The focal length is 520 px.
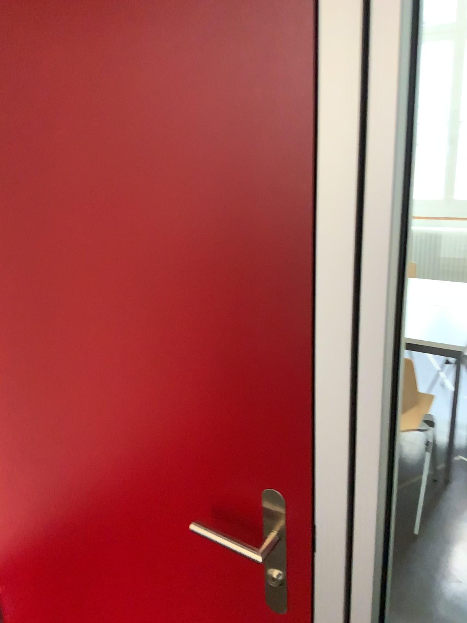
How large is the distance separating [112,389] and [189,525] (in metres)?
0.27

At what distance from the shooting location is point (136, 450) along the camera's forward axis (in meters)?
0.94

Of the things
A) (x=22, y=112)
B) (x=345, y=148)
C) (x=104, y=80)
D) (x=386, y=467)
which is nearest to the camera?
(x=345, y=148)

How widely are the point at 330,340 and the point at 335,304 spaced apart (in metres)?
0.05

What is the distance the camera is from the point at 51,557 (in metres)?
1.24

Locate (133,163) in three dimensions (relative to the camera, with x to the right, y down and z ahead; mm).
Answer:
(-146, -209, 767)

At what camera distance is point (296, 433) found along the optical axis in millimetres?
736

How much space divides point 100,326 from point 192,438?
0.25 meters

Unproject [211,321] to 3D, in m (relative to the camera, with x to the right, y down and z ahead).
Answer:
(-0.03, 0.02, 0.76)

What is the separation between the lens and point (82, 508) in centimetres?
109

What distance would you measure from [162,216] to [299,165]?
0.76ft

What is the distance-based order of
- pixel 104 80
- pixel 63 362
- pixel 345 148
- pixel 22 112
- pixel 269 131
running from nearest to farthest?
pixel 345 148 → pixel 269 131 → pixel 104 80 → pixel 22 112 → pixel 63 362

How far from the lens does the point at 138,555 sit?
40.2 inches

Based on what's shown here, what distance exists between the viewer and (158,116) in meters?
0.72

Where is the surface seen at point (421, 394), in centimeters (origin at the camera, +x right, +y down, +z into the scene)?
(81, 39, 224)

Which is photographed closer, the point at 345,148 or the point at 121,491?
the point at 345,148

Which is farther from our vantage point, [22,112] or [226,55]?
[22,112]

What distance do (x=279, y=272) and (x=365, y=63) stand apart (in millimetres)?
264

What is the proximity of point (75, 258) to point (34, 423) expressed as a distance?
1.40 feet

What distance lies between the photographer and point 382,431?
659mm

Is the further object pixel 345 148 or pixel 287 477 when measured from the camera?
pixel 287 477

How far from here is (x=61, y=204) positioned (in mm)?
880

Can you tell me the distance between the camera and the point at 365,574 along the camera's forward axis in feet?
2.42
